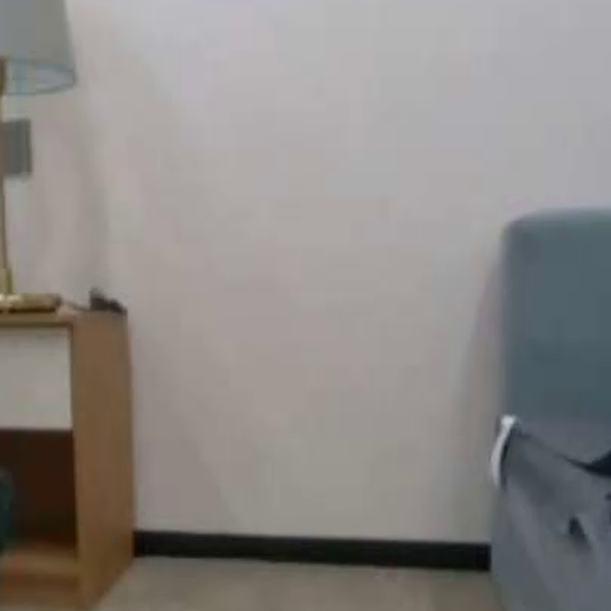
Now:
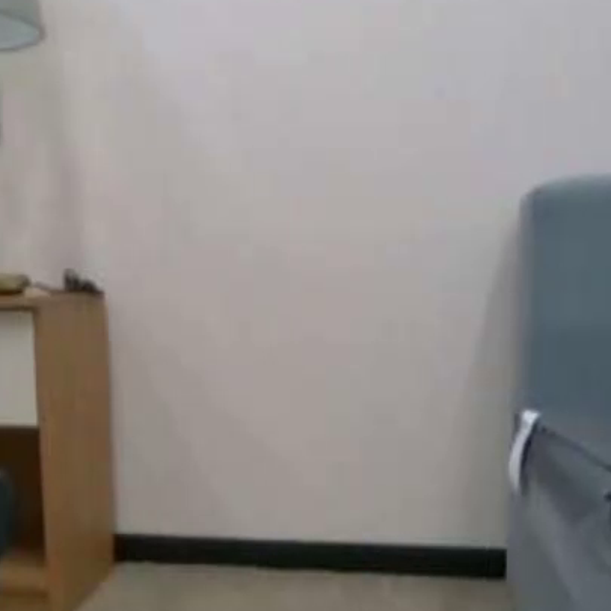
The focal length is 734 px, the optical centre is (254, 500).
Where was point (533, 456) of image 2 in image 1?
[510, 456]
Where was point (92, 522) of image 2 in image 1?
[116, 519]
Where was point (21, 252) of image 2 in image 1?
[49, 273]
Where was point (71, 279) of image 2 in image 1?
[97, 298]
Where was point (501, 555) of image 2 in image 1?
[486, 550]
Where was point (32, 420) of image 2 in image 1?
[67, 424]
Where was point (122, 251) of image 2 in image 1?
[144, 273]
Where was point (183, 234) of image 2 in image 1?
[199, 259]
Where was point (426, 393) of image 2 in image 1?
[418, 402]
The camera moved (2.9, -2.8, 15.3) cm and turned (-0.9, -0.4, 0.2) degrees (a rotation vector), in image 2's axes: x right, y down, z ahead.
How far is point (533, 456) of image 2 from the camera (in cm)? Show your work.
In image 1: (510, 456)
Lens distortion: small, but non-square pixels can throw off triangulation
Estimated depth ≈ 104.5 cm
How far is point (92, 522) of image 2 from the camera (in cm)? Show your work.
In image 1: (116, 519)
Lens distortion: small
With the camera's turn undone = (116, 519) rotated by (0.9, 0.4, -0.2) degrees = (121, 508)
Disparity in x = 121 − 92 = 29 px
Pixels from centre = 121 − 254 = -133 px
Depth = (focal length × move right − pixels from centre × move ahead) / disparity = (734 × 2.9 − (-133) × 15.3) / 29 = (2128.6 − (-2034.9)) / 29 = 4163.5 / 29 = 143.6 cm
